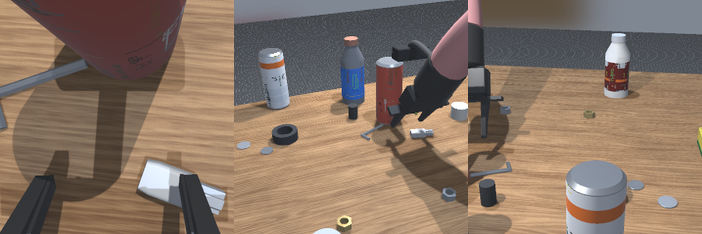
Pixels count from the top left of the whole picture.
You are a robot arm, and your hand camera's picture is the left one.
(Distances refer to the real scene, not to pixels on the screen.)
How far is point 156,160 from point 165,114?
0.026 m

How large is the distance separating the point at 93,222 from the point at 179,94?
0.281 feet

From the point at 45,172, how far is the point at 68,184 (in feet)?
0.049

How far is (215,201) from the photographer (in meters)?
0.130

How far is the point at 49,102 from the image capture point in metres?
0.155

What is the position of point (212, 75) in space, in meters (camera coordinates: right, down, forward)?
(0.052, -0.023, 0.141)

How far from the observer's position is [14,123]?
0.518 feet

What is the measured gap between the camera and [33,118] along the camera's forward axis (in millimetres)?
156

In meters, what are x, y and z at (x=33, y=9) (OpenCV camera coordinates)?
(-0.017, -0.022, 0.055)

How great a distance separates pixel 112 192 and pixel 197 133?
0.057 metres

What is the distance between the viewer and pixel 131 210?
0.148 m

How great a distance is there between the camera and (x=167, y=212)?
0.145 m

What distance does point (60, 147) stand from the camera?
0.505 ft

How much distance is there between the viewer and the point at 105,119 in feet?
0.493
